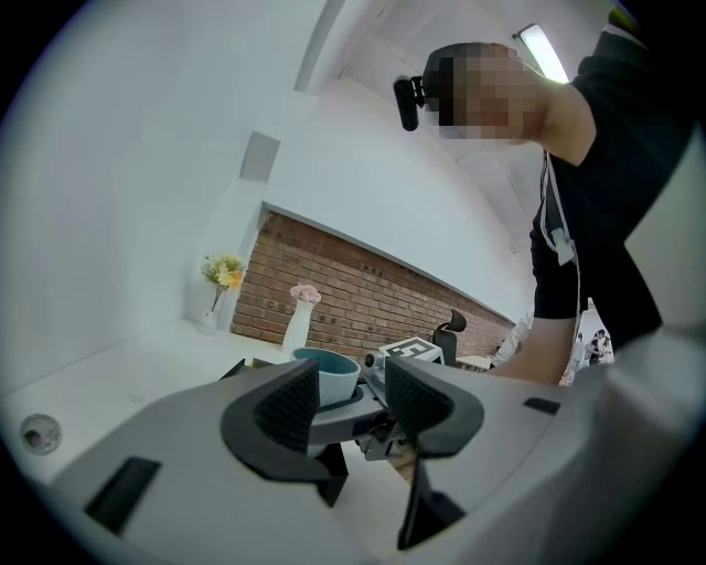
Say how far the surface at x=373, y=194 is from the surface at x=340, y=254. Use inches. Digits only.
17.8
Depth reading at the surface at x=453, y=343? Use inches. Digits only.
45.8
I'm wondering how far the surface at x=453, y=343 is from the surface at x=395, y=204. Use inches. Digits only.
45.6
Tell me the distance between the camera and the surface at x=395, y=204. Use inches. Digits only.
43.3
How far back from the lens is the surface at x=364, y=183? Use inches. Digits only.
39.1
